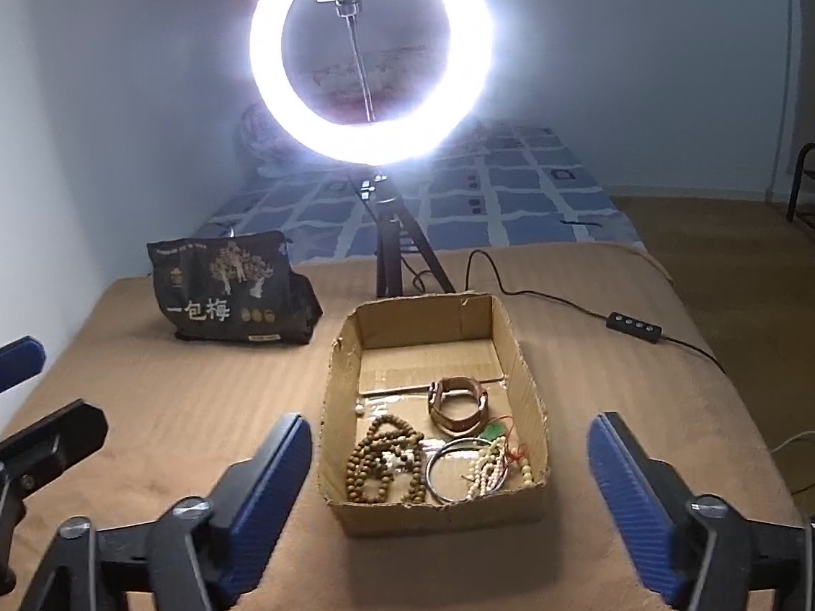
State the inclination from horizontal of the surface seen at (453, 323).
82°

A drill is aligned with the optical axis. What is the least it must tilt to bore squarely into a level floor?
57°

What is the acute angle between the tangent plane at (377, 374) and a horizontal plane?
4°

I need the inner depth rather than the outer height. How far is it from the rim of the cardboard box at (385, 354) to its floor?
5.5 cm

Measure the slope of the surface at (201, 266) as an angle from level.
82°

